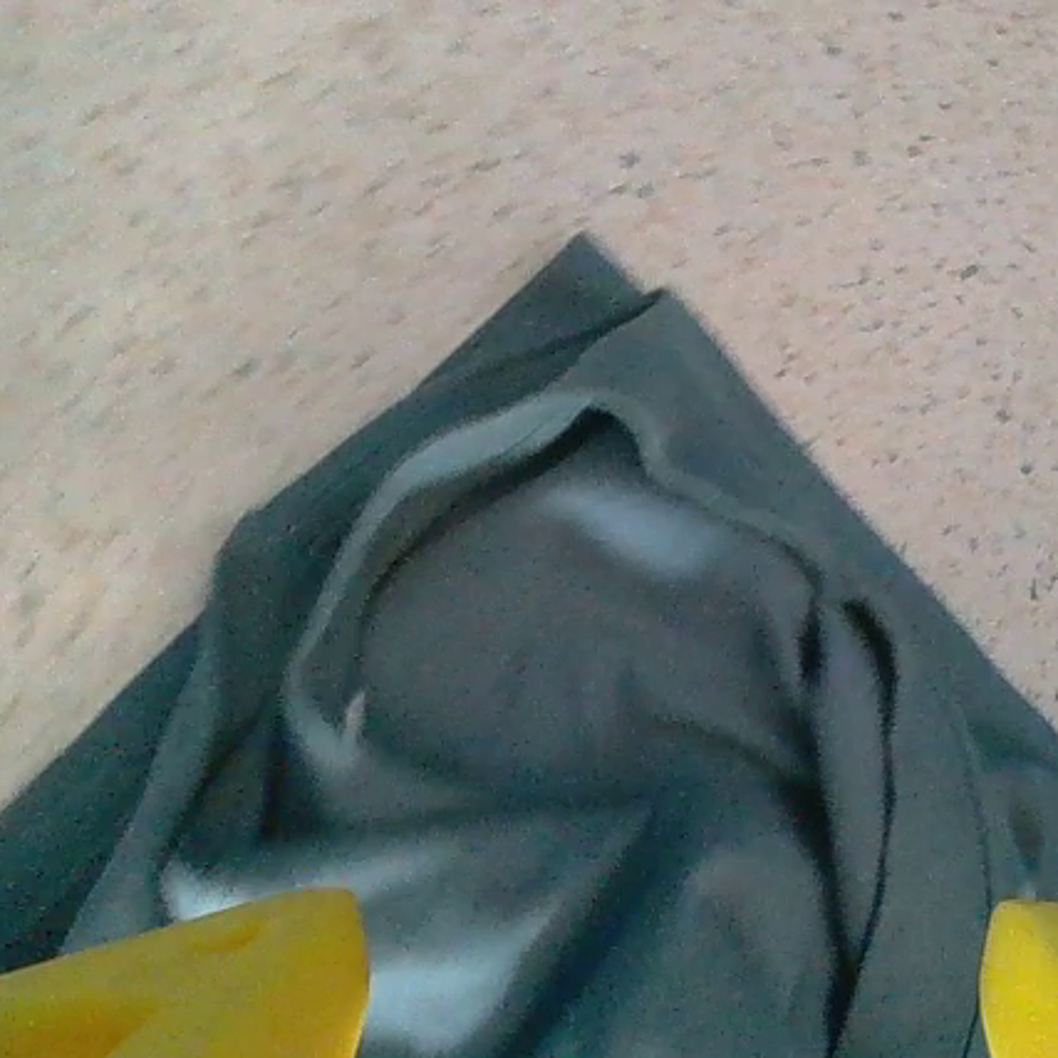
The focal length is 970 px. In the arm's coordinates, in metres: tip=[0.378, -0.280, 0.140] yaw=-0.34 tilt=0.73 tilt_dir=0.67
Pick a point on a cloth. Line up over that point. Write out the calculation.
Cloth: at (563, 675)
Spot straight below the gripper: (458, 837)
Error right in the picture ≈ 0.023 m
Error up in the picture ≈ 0.030 m
Picture right, in the arm's axes = (cos(yaw), sin(yaw)) = (cos(-0.34), sin(-0.34)) = (0.943, -0.333)
Picture up, in the arm's axes = (-sin(yaw), cos(yaw)) = (0.333, 0.943)
Move = error right × picture right + error up × picture up = 0.023 × (0.943, -0.333) + 0.030 × (0.333, 0.943) = (0.032, 0.021) m
Goal = tip + move = (0.378, -0.280) + (0.032, 0.021) = (0.410, -0.259) m
Length of the move = √(0.032² + 0.021²) = 0.038 m
Lined up to begin with (within 0.02 m)? 0.038 ≥ 0.02, so no
